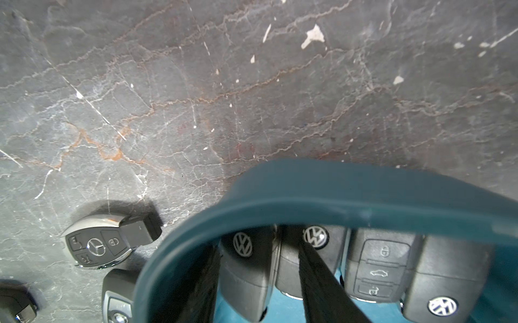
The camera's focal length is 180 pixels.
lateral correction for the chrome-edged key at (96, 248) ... Left
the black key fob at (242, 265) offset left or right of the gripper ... 0.3 in left
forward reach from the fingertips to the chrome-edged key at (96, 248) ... 0.7 in
